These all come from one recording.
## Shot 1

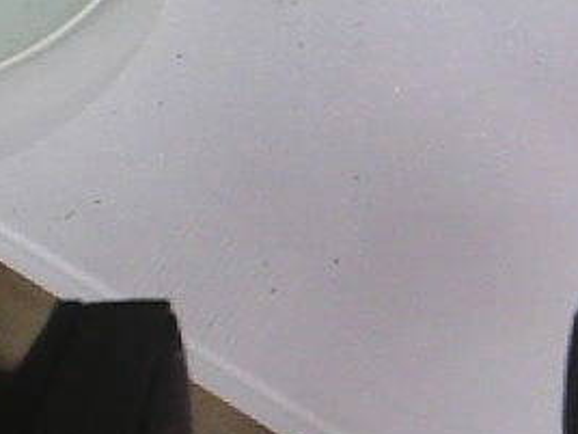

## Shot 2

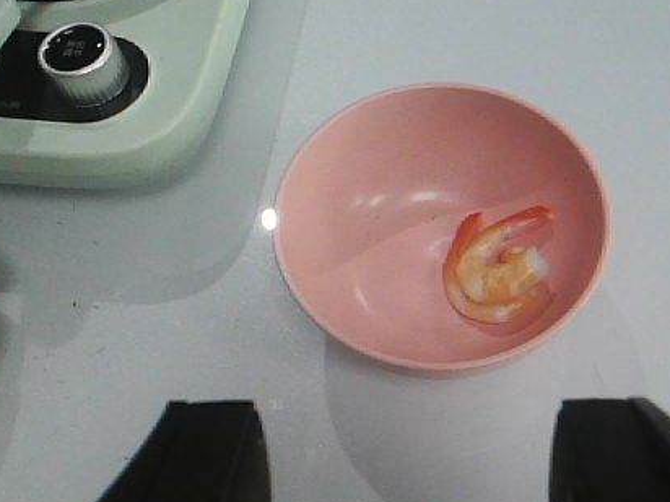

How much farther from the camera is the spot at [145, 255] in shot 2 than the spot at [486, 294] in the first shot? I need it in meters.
0.064m
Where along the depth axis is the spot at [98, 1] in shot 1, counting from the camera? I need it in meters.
0.336m
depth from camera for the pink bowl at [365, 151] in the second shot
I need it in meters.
0.358m
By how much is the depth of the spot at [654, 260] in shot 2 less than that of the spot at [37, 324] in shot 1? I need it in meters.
0.806m
